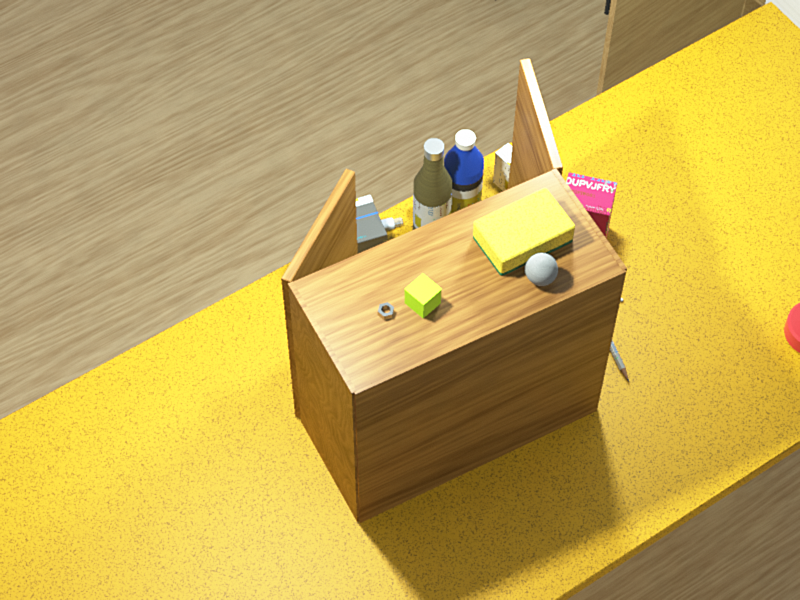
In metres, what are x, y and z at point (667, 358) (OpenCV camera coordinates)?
(0.413, 0.090, 2.615)

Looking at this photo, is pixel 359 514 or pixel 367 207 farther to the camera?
pixel 367 207

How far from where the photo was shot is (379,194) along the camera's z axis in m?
3.646

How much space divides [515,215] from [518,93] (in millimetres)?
311

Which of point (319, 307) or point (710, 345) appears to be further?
point (710, 345)

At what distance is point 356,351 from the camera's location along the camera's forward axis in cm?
217.5

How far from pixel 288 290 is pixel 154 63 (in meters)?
1.721

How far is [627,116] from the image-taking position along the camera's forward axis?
287.0 centimetres

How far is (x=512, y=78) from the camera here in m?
3.821

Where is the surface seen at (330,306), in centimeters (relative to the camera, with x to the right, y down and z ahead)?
(-9.1, 0.8, 221.1)

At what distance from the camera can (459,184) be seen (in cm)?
264.6

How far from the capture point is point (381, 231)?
259.7 cm

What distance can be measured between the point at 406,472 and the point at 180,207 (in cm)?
138.5

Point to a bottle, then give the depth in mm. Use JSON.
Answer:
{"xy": [431, 186], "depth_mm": 2592}

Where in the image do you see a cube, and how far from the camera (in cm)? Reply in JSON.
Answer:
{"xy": [423, 295], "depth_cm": 218.1}

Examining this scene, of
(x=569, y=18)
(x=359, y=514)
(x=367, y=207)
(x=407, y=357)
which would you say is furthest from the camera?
(x=569, y=18)

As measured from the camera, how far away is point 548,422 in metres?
2.510

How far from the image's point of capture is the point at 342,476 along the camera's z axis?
95.46 inches

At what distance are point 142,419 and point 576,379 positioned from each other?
2.151 feet
